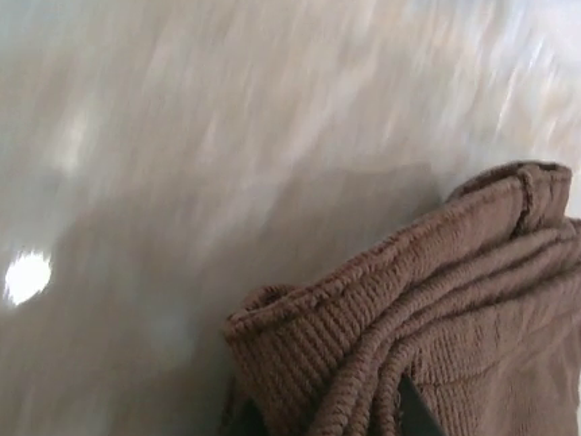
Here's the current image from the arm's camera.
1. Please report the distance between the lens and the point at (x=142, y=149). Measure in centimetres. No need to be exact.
10
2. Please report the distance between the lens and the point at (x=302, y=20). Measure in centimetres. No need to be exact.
12
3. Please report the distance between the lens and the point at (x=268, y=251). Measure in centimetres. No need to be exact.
12
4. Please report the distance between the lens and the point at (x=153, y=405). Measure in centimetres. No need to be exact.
10
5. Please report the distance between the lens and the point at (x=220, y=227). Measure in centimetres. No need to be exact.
11
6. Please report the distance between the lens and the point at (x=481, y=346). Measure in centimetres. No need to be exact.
14
